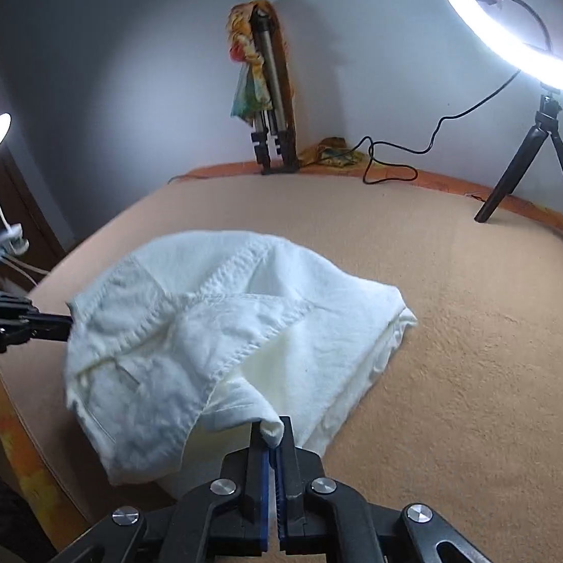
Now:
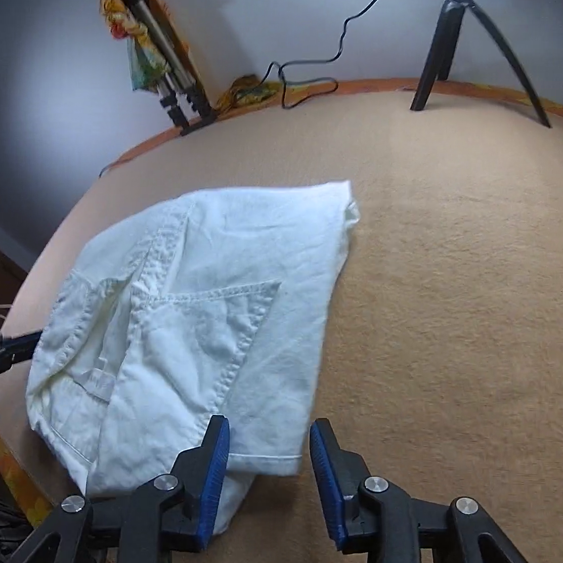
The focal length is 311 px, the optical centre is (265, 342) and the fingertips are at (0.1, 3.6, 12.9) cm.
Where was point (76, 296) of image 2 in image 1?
[141, 292]
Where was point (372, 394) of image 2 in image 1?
[399, 458]
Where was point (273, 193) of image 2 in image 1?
[338, 273]
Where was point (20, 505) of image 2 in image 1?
[15, 470]
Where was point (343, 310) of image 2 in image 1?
[389, 386]
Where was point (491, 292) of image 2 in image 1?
[505, 399]
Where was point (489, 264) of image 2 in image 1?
[508, 377]
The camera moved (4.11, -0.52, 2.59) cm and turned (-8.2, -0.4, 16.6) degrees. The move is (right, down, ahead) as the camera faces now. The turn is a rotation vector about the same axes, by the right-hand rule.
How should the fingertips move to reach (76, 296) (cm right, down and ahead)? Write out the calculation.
Same point in image 1: (141, 292)
Lens distortion: too large to triangulate
Depth ~ 21.9 cm
Right of the camera ~ -15.5 cm
Down from the camera ~ -3.8 cm
From the fingertips = (right, down, depth) - fingertips = (-15.5, -3.8, 21.9) - (0.1, 3.6, 12.9) = (-15.6, -7.4, 9.0) cm
If I closed now, would that point be between the fingertips? no
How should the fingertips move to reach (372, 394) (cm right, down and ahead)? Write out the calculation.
Same point in image 1: (399, 458)
Lens distortion: too large to triangulate
Depth ~ 14.0 cm
Right of the camera ~ 5.1 cm
Down from the camera ~ 2.4 cm
From the fingertips = (right, down, depth) - fingertips = (5.1, 2.4, 14.0) - (0.1, 3.6, 12.9) = (5.0, -1.2, 1.1) cm
If I closed now, would that point be between the fingertips? maybe
